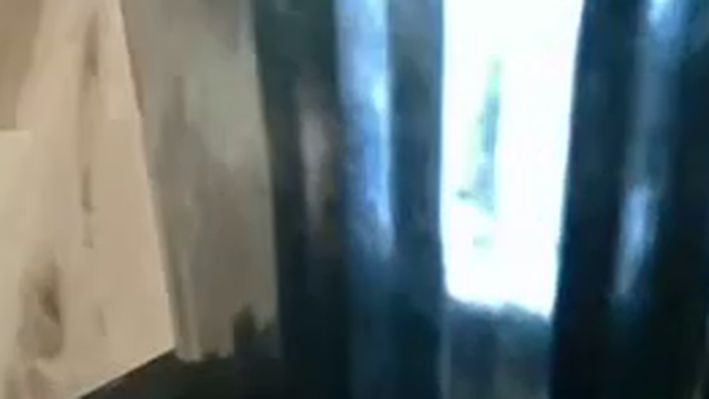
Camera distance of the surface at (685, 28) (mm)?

Around 45 mm.

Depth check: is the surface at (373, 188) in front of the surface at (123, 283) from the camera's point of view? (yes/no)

Yes.

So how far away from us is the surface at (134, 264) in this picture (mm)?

Around 272 mm.

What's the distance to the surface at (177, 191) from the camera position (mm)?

Around 69 mm.

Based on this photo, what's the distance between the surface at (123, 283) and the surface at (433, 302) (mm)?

Around 223 mm.

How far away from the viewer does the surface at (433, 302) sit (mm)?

Around 57 mm.

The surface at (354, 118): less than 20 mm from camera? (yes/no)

No.

